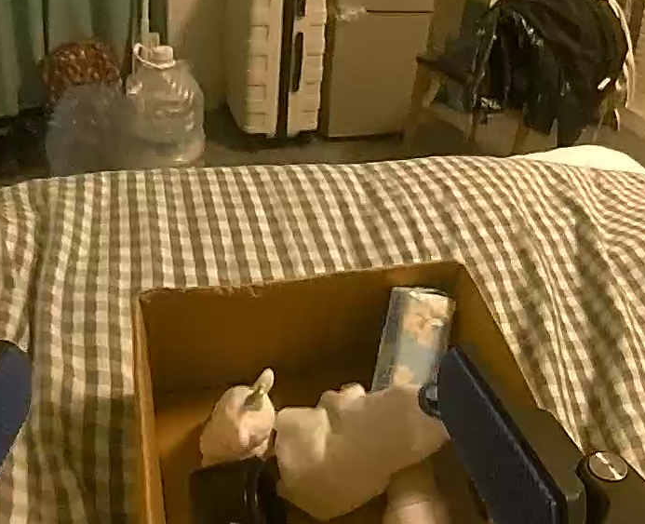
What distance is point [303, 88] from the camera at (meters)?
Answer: 1.95
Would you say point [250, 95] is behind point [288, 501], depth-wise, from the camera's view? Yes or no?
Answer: yes
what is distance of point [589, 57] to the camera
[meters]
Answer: 1.31
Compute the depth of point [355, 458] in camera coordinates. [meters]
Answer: 0.33
